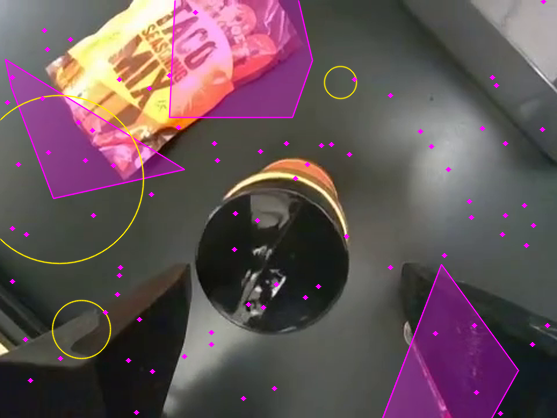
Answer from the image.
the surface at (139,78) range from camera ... 19.6 cm
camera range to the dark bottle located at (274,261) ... 9.8 cm
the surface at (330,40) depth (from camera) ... 19.8 cm
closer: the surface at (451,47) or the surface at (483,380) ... The surface at (483,380)
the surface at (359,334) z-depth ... 22.9 cm
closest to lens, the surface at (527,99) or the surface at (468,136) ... The surface at (527,99)
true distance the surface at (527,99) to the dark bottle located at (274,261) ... 13.9 cm
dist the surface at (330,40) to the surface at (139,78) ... 10.2 cm
